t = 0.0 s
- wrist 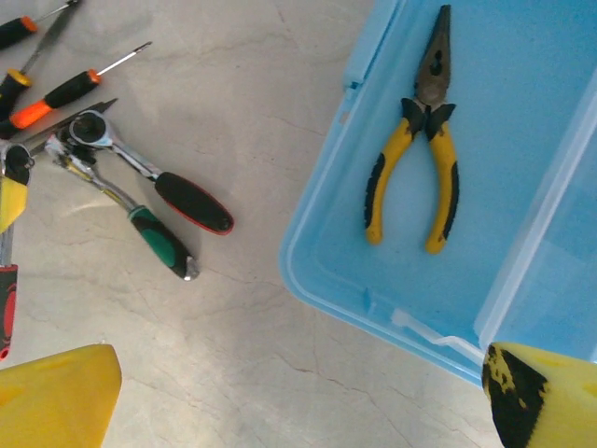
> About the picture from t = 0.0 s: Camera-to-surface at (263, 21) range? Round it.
Roughly 27 cm
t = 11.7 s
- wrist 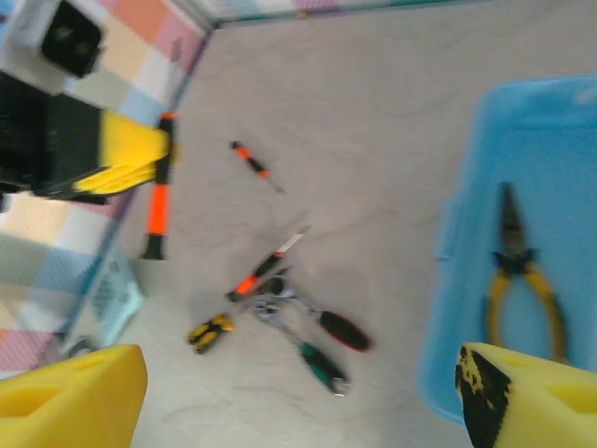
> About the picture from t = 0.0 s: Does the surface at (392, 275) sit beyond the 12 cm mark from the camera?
Yes
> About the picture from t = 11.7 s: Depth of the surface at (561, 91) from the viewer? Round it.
Roughly 28 cm
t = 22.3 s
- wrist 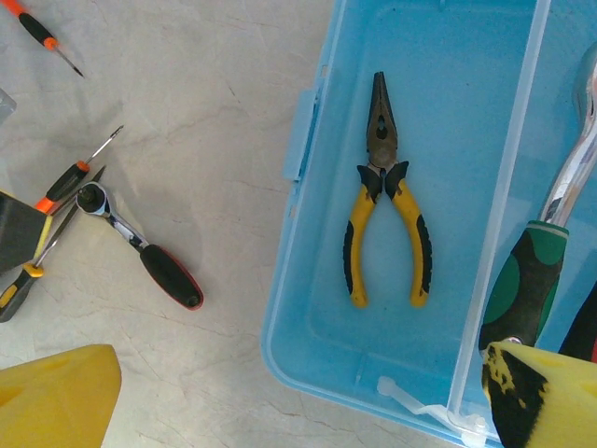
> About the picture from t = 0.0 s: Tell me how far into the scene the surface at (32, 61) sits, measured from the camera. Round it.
Roughly 30 cm
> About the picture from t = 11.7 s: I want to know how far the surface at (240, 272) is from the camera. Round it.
Roughly 50 cm
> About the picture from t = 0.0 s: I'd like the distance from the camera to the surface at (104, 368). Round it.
Roughly 9 cm
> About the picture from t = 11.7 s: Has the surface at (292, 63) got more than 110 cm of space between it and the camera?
No
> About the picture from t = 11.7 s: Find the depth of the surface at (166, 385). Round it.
Roughly 51 cm
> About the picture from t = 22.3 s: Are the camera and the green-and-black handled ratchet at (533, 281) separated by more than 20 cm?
No
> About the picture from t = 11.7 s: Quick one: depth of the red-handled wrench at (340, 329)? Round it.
Roughly 37 cm
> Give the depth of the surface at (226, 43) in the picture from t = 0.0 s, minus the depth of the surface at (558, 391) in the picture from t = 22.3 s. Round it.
21 cm
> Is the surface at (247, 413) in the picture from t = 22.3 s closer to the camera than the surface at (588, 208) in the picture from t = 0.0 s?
No
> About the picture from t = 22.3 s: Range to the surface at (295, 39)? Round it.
Roughly 28 cm
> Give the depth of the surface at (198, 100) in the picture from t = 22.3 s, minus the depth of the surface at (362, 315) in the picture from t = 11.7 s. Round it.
-8 cm
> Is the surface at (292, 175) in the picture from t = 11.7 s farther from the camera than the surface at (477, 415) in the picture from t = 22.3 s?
Yes
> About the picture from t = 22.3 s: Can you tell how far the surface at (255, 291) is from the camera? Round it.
Roughly 28 cm
